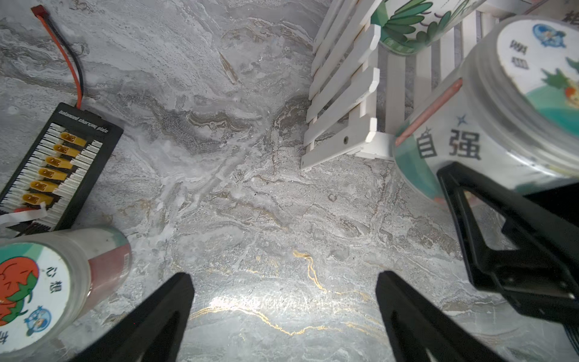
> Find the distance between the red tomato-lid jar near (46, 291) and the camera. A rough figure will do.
161 millimeters
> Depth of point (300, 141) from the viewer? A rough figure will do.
312 millimeters
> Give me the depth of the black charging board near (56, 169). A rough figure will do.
230 millimeters
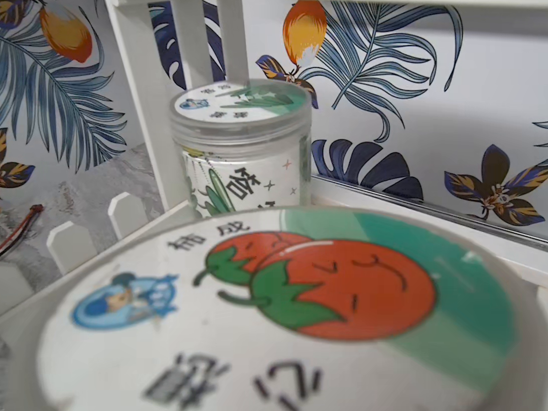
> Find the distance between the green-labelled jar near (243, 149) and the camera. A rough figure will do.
181 millimeters
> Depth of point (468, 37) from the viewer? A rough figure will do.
399 millimeters
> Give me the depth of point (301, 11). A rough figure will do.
504 millimeters
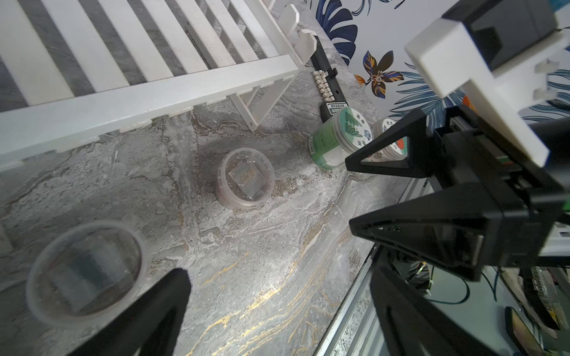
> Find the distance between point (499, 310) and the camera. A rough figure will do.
512 millimeters
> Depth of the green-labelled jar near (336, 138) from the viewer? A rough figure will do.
332 millimeters
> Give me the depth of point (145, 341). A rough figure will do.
76 millimeters
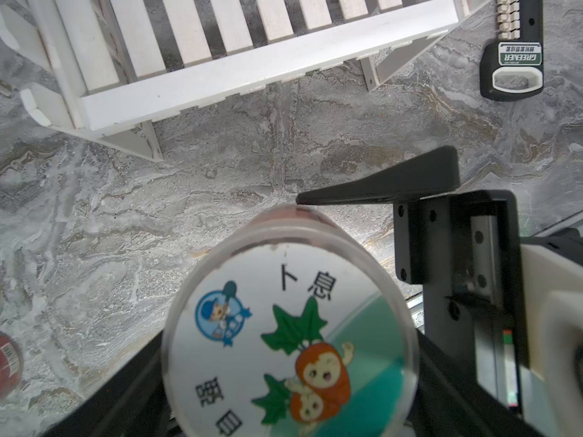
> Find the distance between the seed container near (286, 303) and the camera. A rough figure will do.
79 millimeters
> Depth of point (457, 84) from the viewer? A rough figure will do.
341 millimeters
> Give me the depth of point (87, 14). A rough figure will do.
149 millimeters
